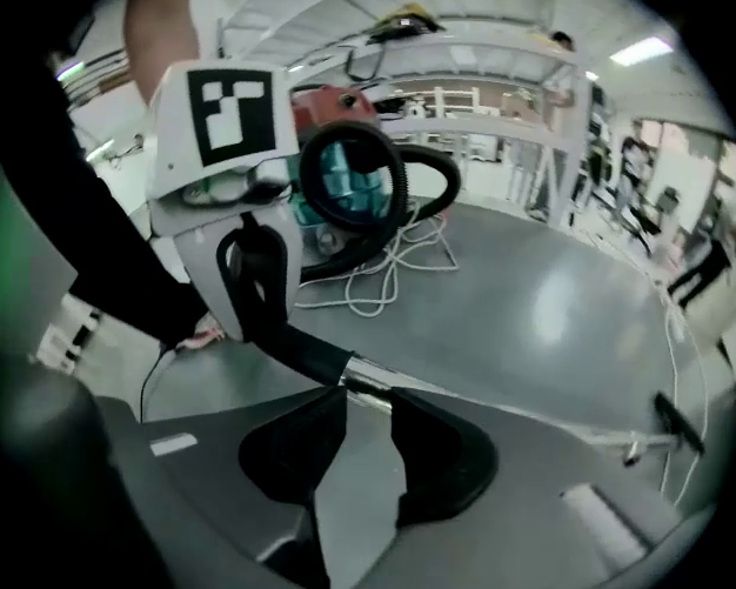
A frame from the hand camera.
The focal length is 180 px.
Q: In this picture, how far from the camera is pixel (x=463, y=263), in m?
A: Maybe 0.440 meters.
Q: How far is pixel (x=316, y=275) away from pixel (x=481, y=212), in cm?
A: My estimate is 71.2 centimeters.
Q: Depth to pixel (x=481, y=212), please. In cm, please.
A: Approximately 64.4 centimeters.
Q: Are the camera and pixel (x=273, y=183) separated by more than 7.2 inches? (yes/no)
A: no
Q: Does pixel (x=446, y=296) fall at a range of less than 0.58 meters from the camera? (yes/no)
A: yes
